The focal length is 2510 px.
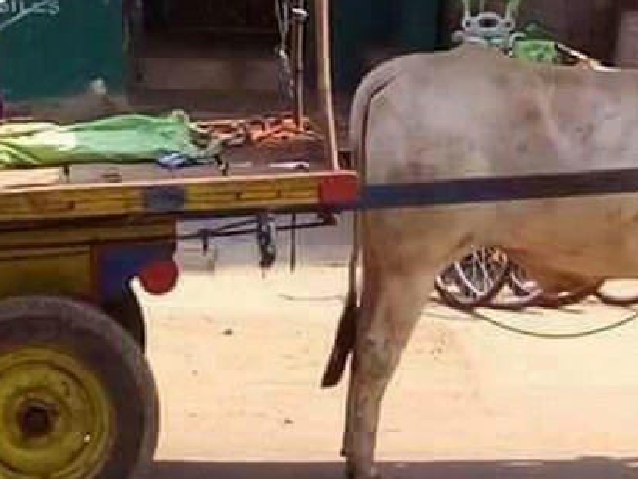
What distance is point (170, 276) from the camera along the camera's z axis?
765 cm

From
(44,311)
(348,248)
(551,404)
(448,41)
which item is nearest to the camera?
(44,311)

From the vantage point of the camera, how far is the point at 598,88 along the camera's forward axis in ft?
26.8

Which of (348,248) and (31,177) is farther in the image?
(348,248)

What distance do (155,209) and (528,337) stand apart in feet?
12.9

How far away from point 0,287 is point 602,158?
1961 mm

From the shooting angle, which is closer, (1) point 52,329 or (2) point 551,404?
(1) point 52,329

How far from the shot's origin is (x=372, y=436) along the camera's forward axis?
810 cm

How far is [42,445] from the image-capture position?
7541 mm

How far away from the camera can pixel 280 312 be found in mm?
11397

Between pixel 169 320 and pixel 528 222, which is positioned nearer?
pixel 528 222

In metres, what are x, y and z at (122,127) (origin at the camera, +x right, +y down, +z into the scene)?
(-0.64, -0.36, 8.15)

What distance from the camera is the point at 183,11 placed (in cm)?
1625

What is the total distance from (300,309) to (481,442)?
8.07 ft

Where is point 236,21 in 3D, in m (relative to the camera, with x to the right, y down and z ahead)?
(-0.54, -1.41, 16.22)

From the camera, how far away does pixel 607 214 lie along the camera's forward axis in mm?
8048

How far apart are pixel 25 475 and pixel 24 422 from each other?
163mm

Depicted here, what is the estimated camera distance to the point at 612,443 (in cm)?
912

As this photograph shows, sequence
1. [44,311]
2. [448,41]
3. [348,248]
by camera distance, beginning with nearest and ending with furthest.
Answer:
[44,311] → [348,248] → [448,41]

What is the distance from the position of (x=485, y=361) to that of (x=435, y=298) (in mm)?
846

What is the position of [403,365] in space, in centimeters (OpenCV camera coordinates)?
(35, 52, 1041)

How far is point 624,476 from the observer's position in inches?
335

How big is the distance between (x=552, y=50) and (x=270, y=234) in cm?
297
